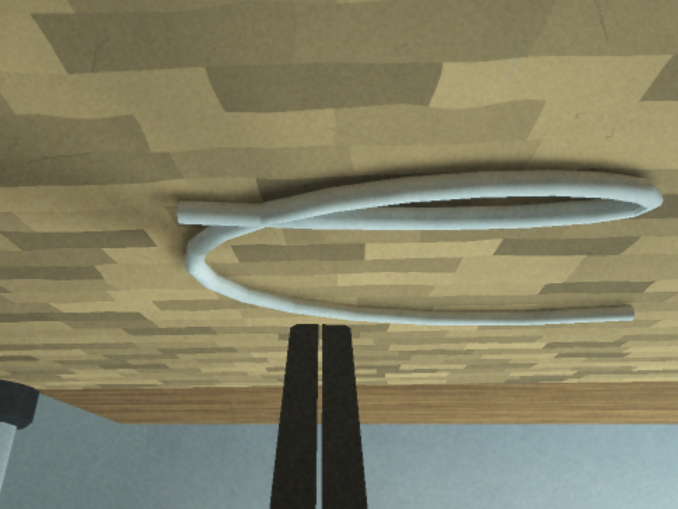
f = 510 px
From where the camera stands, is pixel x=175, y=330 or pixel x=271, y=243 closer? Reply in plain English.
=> Of pixel x=271, y=243 and pixel x=175, y=330, the one nearer the lens is pixel x=271, y=243.
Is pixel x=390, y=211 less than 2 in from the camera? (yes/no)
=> No.
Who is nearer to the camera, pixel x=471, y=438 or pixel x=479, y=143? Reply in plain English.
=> Of pixel x=471, y=438 and pixel x=479, y=143, the camera is closer to pixel x=479, y=143.
